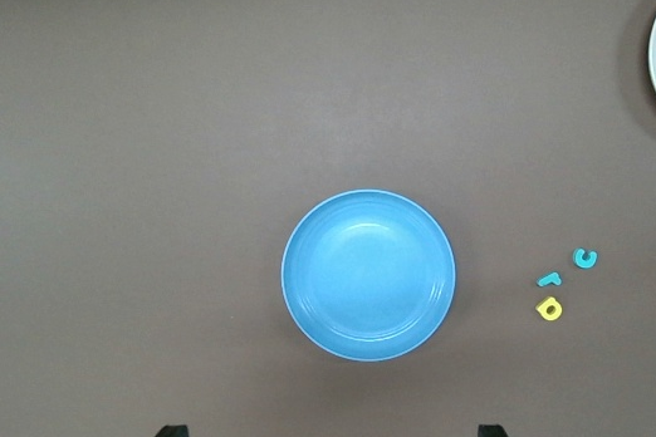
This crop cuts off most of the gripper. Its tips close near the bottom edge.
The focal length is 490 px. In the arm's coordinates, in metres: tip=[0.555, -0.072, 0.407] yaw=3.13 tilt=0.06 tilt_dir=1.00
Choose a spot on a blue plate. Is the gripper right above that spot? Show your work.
Blue plate: at (370, 273)
Going straight down, the gripper lands at: (368, 256)
Offset right in the image ~ 0.002 m
Offset up in the image ~ -0.020 m
Image right, in the arm's axes = (cos(yaw), sin(yaw)) = (cos(3.13), sin(3.13)) = (-1.000, 0.012)
Image up, in the arm's axes = (-sin(yaw), cos(yaw)) = (-0.012, -1.000)
Move = offset right * image right + offset up * image up = 0.002 * (-1.000, 0.012) + (-0.020) * (-0.012, -1.000) = (-0.002, 0.020) m
Target = tip + move = (0.555, -0.072) + (-0.002, 0.020) = (0.553, -0.052) m
Distance to move = sqrt((-0.002)**2 + 0.020**2) = 0.02010 m
Lined up (within 0.02 m)? 0.02010 >= 0.02, so no
